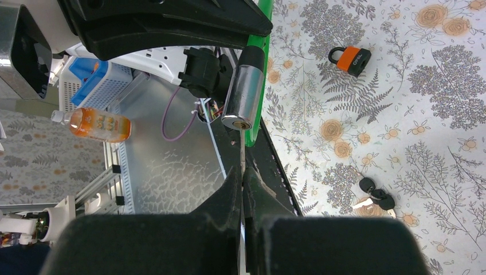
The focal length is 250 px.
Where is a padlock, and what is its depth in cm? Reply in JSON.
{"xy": [353, 60], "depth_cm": 42.7}
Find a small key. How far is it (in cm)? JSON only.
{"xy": [387, 203], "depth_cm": 37.3}
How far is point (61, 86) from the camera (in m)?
0.961
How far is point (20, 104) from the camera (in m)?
1.952
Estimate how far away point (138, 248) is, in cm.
3.1
